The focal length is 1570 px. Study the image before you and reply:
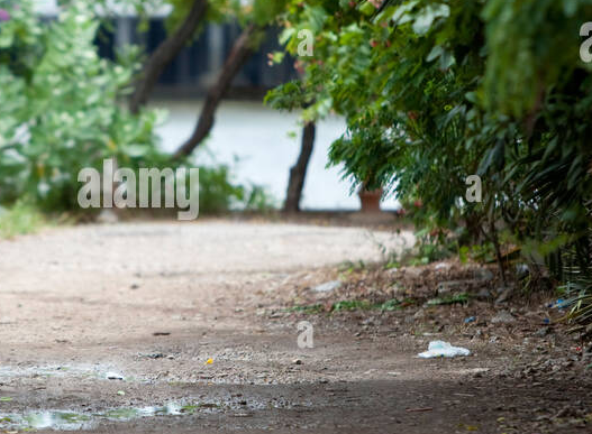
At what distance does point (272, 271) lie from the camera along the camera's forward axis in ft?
44.8

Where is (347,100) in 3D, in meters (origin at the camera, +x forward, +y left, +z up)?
(10.92, -0.35, 0.81)

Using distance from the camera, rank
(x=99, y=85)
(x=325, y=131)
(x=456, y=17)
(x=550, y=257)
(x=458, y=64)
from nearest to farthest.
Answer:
1. (x=456, y=17)
2. (x=458, y=64)
3. (x=550, y=257)
4. (x=99, y=85)
5. (x=325, y=131)

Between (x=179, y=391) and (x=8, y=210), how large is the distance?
973 cm

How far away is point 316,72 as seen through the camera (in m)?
11.4

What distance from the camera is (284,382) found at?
8406 mm

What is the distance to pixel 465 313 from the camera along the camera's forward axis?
1031 cm

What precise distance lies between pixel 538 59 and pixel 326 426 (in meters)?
2.97

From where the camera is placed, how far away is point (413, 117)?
10146 mm

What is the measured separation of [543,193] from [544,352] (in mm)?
976

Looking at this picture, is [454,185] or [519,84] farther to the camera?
[454,185]

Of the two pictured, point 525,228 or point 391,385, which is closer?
point 391,385

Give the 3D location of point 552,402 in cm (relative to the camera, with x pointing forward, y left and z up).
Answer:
(759, -121, -88)

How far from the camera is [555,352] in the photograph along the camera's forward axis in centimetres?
877

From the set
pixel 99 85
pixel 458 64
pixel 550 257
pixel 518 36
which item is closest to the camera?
pixel 518 36

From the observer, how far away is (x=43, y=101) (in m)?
18.0

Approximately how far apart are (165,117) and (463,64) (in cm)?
1152

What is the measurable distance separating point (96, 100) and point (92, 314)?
7597 mm

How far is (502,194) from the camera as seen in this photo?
9749mm

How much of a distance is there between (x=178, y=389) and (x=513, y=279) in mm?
3428

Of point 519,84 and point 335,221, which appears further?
point 335,221

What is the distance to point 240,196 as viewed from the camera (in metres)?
20.3

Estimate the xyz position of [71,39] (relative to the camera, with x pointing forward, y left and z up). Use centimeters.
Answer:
(1846, 266, 211)
